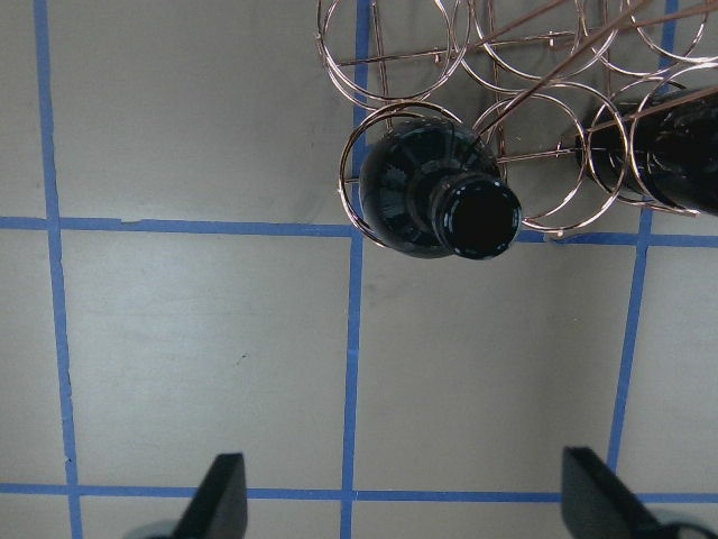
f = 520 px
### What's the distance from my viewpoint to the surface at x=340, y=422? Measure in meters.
Close to 0.454 m.

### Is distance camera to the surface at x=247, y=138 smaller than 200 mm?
No.

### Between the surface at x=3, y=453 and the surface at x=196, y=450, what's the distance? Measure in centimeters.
About 17.0 cm.

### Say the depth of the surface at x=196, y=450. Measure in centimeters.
About 45.6 cm.

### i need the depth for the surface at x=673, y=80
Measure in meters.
It's about 0.404 m away.

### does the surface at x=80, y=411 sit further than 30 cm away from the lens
Yes.

